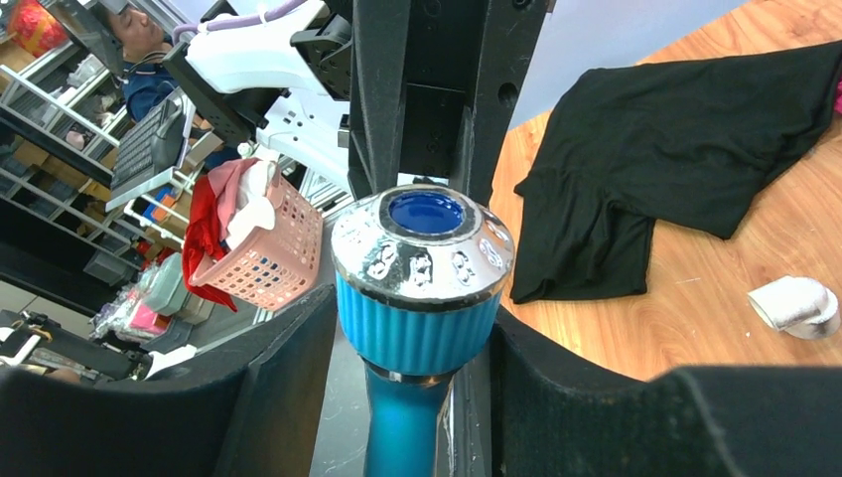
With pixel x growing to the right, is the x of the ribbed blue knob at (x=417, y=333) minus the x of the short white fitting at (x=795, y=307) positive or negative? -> negative
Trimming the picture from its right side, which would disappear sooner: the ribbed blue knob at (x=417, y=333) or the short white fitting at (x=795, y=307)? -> the short white fitting
